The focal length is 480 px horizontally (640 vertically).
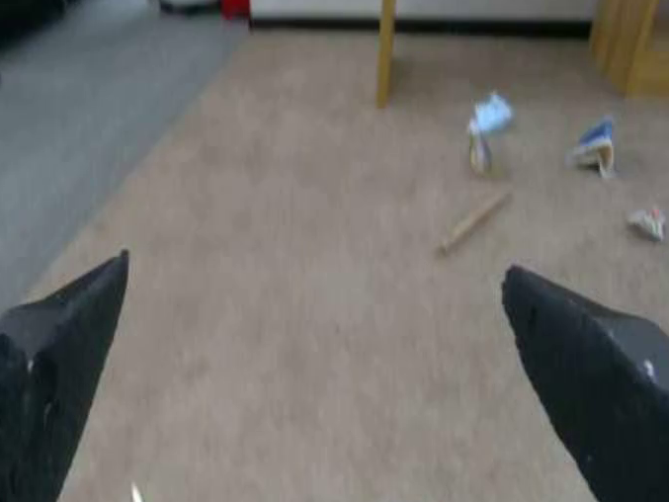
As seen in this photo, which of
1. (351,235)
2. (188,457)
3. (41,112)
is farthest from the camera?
(41,112)

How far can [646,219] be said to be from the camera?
0.935 m

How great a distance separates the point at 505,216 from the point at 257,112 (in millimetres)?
714

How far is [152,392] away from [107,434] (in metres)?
0.075

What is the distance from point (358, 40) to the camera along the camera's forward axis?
1.834 m

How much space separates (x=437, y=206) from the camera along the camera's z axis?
1.010 meters

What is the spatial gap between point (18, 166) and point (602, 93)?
5.179 feet

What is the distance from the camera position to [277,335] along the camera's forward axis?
734 millimetres

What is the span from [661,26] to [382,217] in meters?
1.155

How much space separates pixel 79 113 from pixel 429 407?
1246mm

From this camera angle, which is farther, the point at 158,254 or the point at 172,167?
the point at 172,167

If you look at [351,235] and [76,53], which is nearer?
[351,235]

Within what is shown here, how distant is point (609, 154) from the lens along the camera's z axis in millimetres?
1085

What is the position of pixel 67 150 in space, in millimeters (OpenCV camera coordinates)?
(-699, -199, 1196)

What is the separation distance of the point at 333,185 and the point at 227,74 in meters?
0.714

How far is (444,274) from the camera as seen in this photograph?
33.51 inches

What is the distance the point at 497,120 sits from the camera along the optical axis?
123.6 centimetres

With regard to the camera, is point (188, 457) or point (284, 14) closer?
point (188, 457)

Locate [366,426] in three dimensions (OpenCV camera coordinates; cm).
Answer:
(4.0, 17.0, 62.2)

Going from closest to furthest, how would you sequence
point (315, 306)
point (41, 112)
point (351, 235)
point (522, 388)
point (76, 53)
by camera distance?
1. point (522, 388)
2. point (315, 306)
3. point (351, 235)
4. point (41, 112)
5. point (76, 53)

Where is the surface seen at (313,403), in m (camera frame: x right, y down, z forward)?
(-0.029, 0.155, 0.645)

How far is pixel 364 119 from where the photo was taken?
1.323 meters

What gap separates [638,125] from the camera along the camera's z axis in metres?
1.290
